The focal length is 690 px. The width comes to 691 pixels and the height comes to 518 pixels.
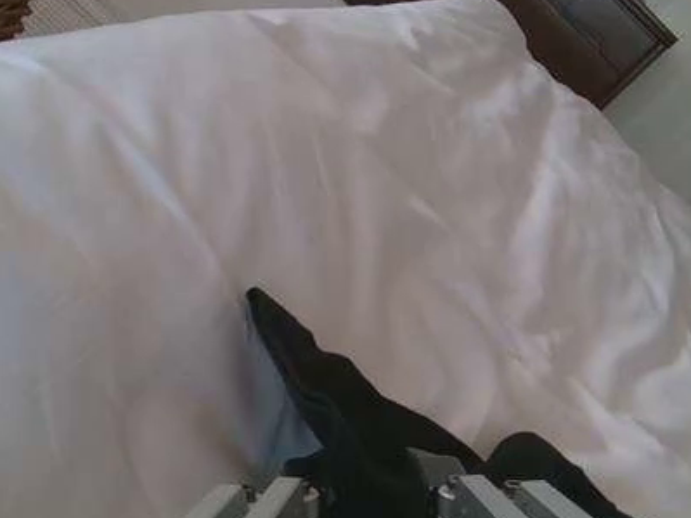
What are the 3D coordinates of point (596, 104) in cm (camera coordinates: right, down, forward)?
(102.4, -62.4, 286.1)

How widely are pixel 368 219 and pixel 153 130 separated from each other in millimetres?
125

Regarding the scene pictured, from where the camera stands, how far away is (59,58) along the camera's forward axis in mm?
238

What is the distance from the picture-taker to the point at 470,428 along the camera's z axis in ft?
1.011

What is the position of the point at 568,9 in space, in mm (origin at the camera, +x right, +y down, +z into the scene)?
(875, -973, 2774)

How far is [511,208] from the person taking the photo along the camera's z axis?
0.585 metres

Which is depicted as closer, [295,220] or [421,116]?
[295,220]

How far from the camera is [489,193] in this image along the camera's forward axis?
1.854 feet

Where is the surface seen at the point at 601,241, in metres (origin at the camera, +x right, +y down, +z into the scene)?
(0.257, -0.016, 0.694)

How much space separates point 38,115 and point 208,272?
0.069 m

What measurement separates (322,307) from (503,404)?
12.5 cm

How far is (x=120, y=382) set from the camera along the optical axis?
178 mm

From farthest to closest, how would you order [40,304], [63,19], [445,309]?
1. [63,19]
2. [445,309]
3. [40,304]

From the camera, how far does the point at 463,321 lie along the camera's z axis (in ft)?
1.194

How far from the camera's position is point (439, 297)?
357mm

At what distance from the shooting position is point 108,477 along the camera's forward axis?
161 mm

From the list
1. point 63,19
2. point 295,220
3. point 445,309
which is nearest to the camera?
point 295,220

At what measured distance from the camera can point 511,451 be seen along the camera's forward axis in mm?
304

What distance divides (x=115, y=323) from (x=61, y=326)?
0.017 meters

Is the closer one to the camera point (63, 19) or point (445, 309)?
point (445, 309)

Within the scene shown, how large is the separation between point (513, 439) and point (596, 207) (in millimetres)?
524

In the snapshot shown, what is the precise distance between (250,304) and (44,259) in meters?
0.075

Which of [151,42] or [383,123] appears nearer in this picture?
[151,42]
